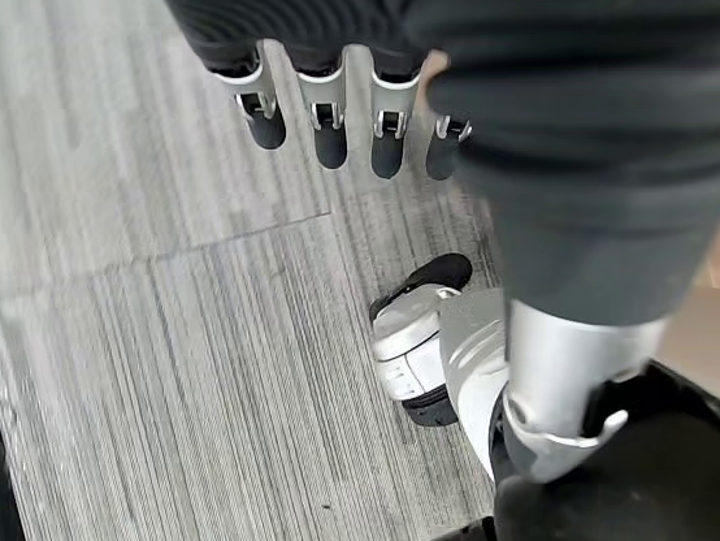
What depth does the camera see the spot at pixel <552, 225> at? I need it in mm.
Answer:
About 63 mm from the camera.
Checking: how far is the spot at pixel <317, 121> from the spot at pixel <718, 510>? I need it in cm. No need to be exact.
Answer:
My estimate is 17 cm.
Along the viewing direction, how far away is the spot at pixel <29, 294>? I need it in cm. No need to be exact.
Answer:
It's about 68 cm away.
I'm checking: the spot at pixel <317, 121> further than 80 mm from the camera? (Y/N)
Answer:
Y
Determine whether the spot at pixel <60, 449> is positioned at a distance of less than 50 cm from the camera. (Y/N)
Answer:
N
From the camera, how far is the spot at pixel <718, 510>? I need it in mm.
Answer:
About 88 mm from the camera.
